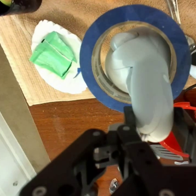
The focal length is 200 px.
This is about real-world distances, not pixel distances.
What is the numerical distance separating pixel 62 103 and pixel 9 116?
1379 mm

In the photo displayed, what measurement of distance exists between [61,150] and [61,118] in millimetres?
126

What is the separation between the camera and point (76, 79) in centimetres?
48.3

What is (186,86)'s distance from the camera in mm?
430

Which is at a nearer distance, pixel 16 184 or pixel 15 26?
pixel 15 26

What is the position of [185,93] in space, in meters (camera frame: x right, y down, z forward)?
(0.199, -0.009, 0.439)

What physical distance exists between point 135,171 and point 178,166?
0.024 m

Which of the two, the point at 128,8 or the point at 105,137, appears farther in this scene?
the point at 128,8

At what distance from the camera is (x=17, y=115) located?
5.708ft

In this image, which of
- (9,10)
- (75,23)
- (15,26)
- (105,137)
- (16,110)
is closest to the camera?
(105,137)

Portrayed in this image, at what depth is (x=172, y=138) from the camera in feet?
1.548

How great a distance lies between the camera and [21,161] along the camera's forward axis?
1870mm

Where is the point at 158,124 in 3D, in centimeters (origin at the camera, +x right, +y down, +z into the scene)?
(4.5, 2.0, 14.5)

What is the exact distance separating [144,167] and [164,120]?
70 mm

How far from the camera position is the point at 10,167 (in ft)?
5.798

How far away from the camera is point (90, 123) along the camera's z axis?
56.5 centimetres

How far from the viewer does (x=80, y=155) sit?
100mm
